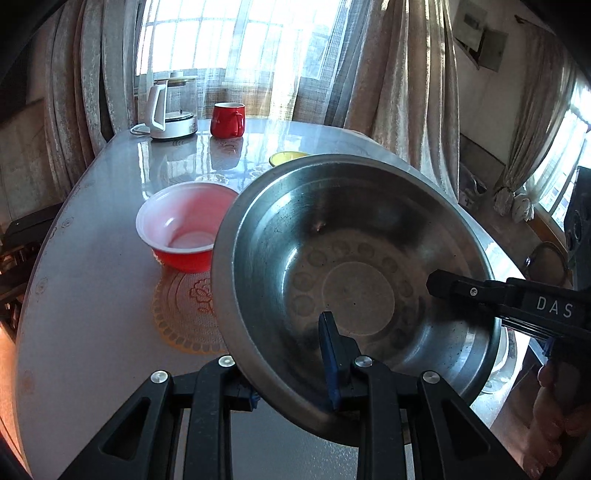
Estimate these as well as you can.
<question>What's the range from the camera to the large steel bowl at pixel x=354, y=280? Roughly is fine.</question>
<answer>16 cm</answer>
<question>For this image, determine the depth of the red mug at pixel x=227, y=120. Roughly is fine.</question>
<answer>46 cm</answer>
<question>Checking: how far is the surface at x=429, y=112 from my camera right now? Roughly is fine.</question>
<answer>90 cm</answer>
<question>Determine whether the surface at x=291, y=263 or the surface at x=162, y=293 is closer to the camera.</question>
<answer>the surface at x=291, y=263</answer>
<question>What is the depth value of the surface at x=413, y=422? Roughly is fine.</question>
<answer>6 cm</answer>
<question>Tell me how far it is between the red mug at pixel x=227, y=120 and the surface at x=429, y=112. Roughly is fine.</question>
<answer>112 cm</answer>
